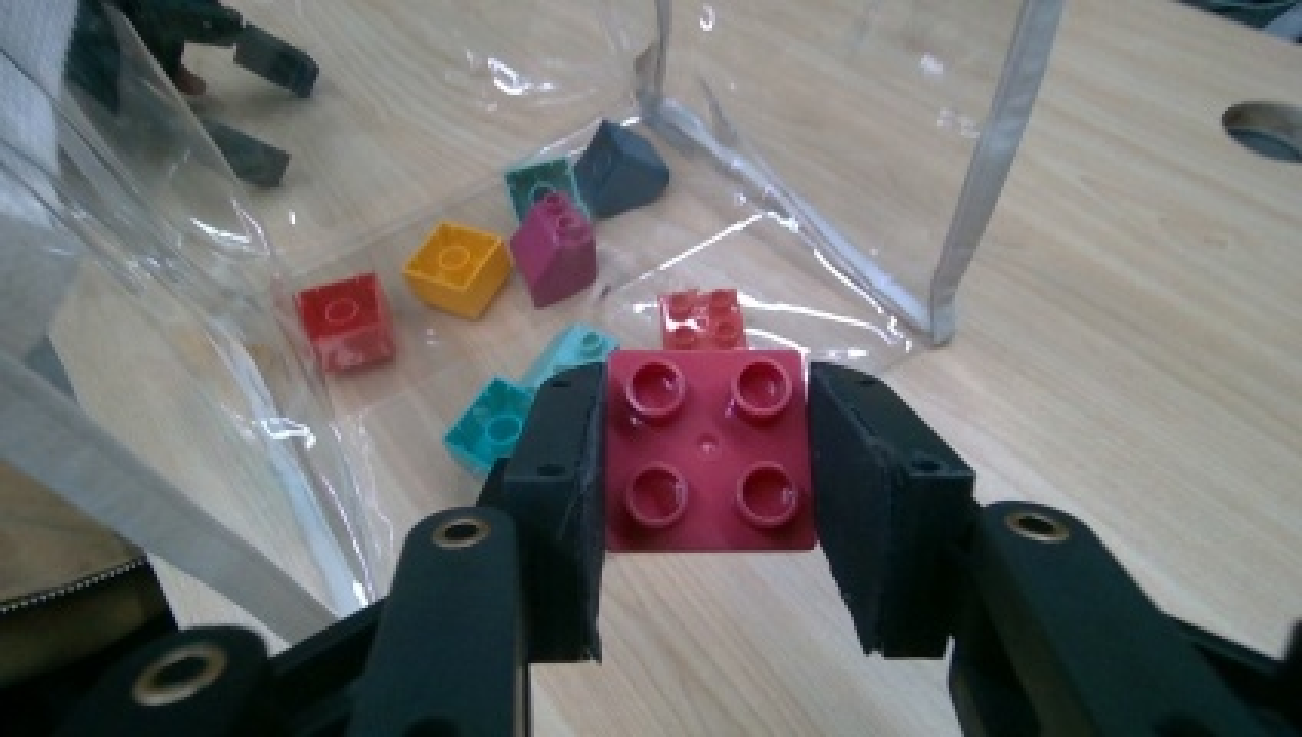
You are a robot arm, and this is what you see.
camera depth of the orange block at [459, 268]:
28.0cm
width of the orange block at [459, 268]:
3.8cm
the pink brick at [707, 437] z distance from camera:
10.2cm
